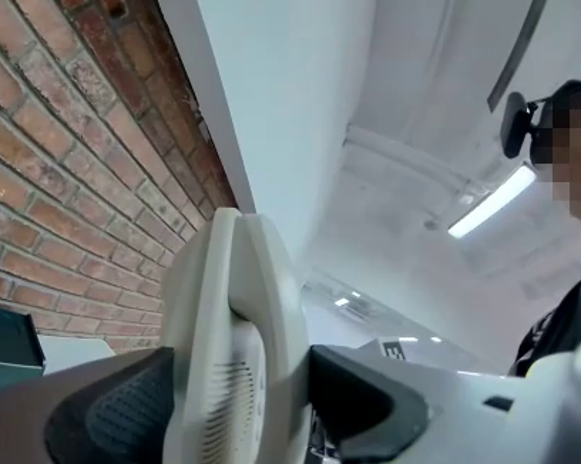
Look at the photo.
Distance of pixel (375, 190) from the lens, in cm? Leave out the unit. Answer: 288.9
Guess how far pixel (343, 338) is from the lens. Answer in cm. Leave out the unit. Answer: 512.4
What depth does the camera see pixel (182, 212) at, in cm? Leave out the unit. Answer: 63.1
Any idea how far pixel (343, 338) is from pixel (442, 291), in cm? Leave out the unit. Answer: 285.8
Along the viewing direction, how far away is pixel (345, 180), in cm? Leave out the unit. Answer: 303.4
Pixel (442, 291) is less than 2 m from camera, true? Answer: no
